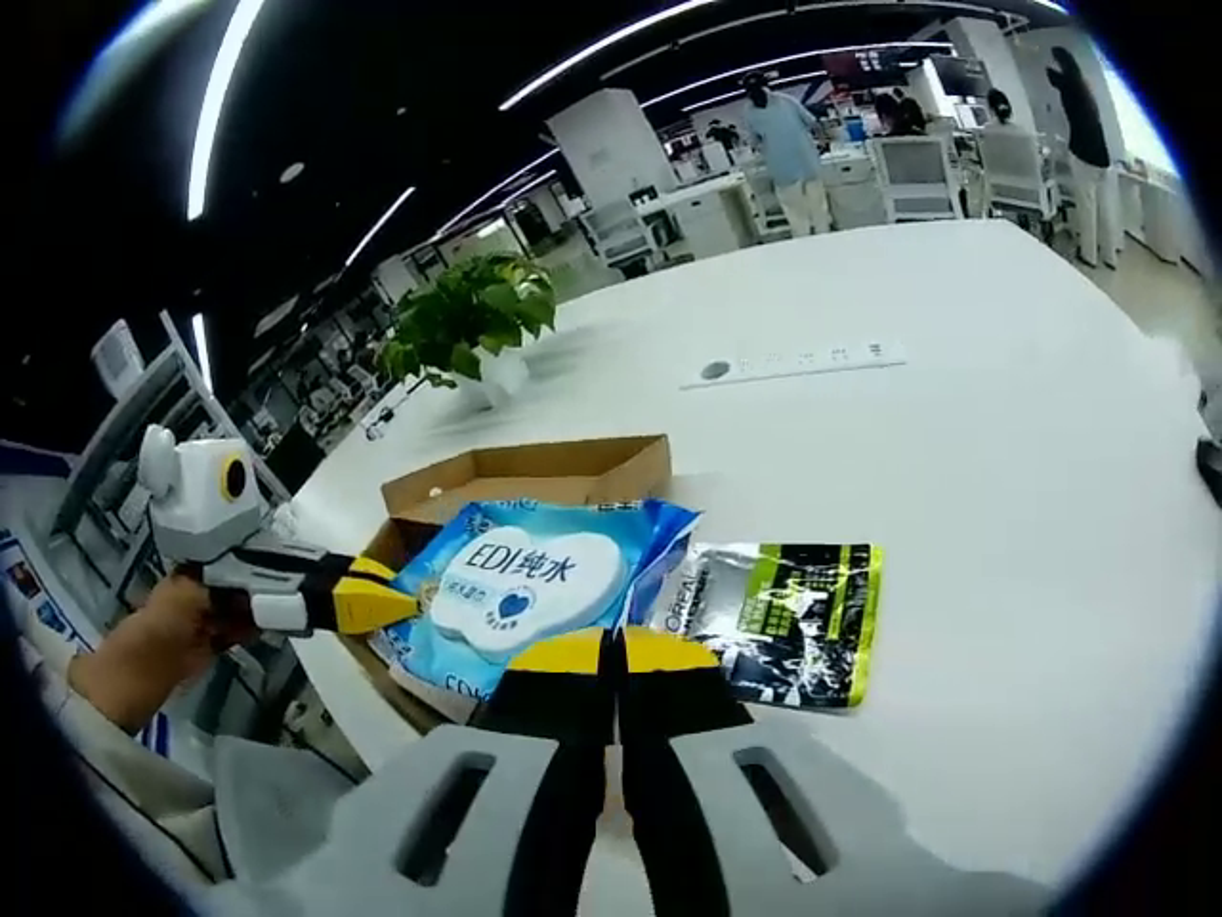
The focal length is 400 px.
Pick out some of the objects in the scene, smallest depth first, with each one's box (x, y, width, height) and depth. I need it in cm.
1. blue wet wipes pack: [376, 501, 323, 196]; 17.7 cm
2. black green snack pouch: [649, 543, 233, 166]; 23.2 cm
3. white power strip: [680, 342, 227, 48]; 39.4 cm
4. brown cardboard box: [346, 436, 324, 296]; 41.4 cm
5. green potted plant: [380, 254, 176, 151]; 65.8 cm
6. white office chair: [743, 160, 46, 81]; 244.0 cm
7. white office chair: [580, 199, 77, 76]; 303.4 cm

